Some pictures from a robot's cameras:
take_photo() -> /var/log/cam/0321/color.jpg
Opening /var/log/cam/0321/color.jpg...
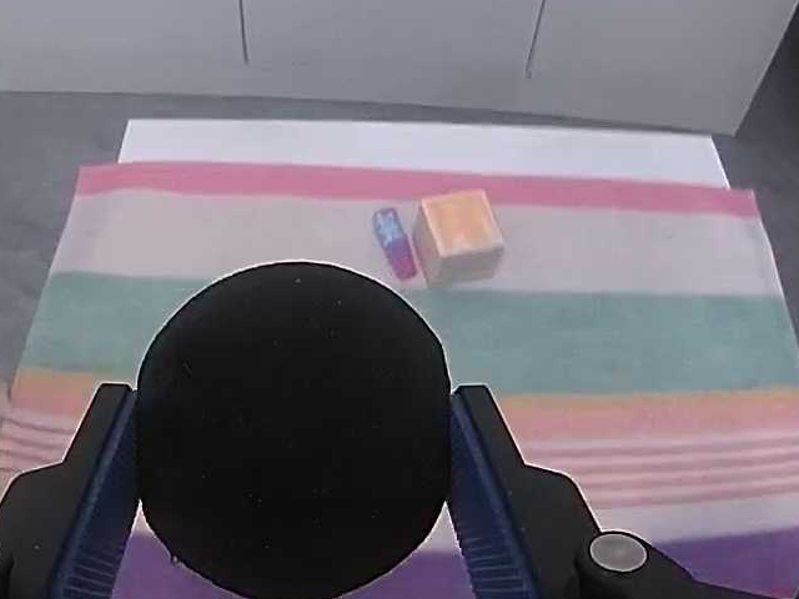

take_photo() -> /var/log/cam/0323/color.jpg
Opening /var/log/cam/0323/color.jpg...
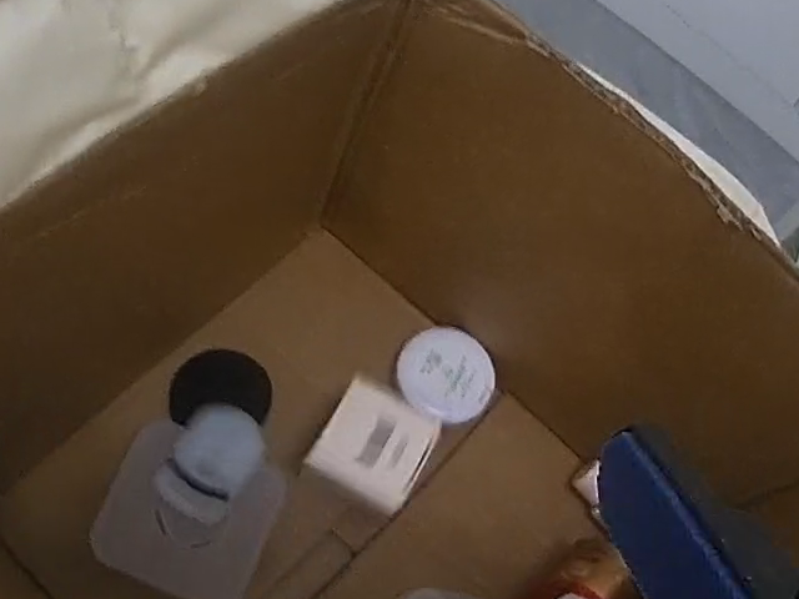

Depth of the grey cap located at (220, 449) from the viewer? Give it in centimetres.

about 35.0 cm

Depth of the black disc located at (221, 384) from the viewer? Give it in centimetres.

about 40.6 cm

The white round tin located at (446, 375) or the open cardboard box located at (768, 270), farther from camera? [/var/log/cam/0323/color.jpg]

the white round tin

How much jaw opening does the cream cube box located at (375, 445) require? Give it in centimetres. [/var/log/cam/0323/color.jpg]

about 5.3 cm

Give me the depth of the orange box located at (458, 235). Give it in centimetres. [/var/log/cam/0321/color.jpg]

about 53.6 cm

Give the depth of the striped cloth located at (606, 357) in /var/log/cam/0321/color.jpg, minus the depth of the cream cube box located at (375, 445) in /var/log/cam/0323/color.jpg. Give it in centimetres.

15.7 cm

